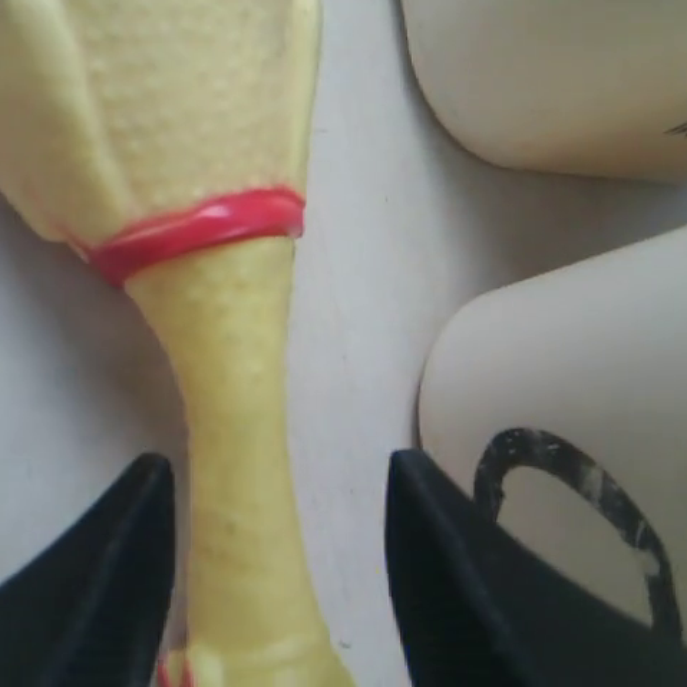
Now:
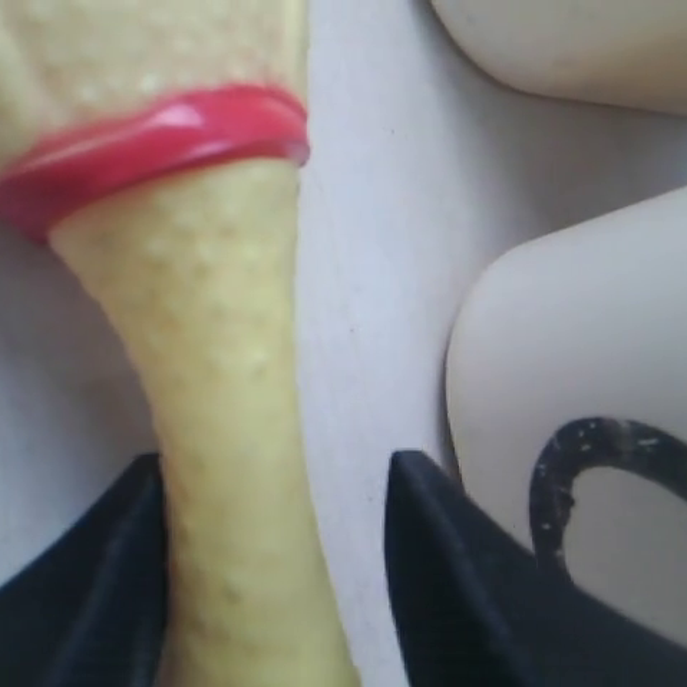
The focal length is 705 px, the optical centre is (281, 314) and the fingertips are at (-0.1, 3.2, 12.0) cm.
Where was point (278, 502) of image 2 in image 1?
[264, 470]
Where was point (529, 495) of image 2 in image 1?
[474, 490]
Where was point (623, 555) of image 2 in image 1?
[537, 536]
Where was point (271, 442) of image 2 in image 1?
[261, 428]
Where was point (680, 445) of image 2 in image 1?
[573, 449]
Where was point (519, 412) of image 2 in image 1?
[468, 423]
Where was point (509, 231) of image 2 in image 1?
[482, 280]
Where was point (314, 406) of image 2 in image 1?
[311, 415]
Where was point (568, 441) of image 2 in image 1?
[500, 446]
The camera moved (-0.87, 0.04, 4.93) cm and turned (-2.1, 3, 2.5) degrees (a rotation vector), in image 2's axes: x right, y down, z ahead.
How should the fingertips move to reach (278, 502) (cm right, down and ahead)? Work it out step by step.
Same point in image 1: (264, 470)
Lens distortion: small
Without the rotation = (264, 470) rotated by (2.1, -3, -2.5) degrees = (233, 445)
Parallax in y = 445 - 502 = -57 px
Pixels from centre = 445 - 314 = 131 px
Depth = (focal length · move down - pixels from centre · move ahead) / parallax = (705 · 0.04 - 131 · 4.93) / (-57) = (28.2 - 645.83) / (-57) = -617.63 / (-57) = 10.8 cm
Right of the camera = (x - centre x) · depth / focal length = (278 - 281) · 10.8 / 705 = 0.0 cm
Down from the camera = (y - centre y) · depth / focal length = (502 - 314) · 10.8 / 705 = 2.9 cm
From the fingertips = (right, down, depth) - fingertips = (0.0, 2.9, 10.8) - (-0.1, 3.2, 12.0) = (0.1, -0.3, -1.2) cm
Would the fingertips close on that exact spot? yes
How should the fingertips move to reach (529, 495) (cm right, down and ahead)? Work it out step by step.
Same point in image 1: (474, 490)
Lens distortion: small
Without the rotation = (474, 490) rotated by (2.1, -3, -2.5) degrees = (440, 453)
Parallax in x = 440 - 529 = -89 px
Pixels from centre = 440 - 281 = 159 px
Depth = (focal length · move right - pixels from centre · move ahead) / parallax = (705 · (-0.87) - 159 · 4.93) / (-89) = (-613.35 - 783.87) / (-89) = -1397.22 / (-89) = 15.7 cm
Right of the camera = (x - centre x) · depth / focal length = (529 - 281) · 15.7 / 705 = 5.5 cm
Down from the camera = (y - centre y) · depth / focal length = (495 - 314) · 15.7 / 705 = 4.0 cm
From the fingertips = (right, down, depth) - fingertips = (5.5, 4.0, 15.7) - (-0.1, 3.2, 12.0) = (5.6, 0.8, 3.7) cm
Would the fingertips close on that exact spot? no
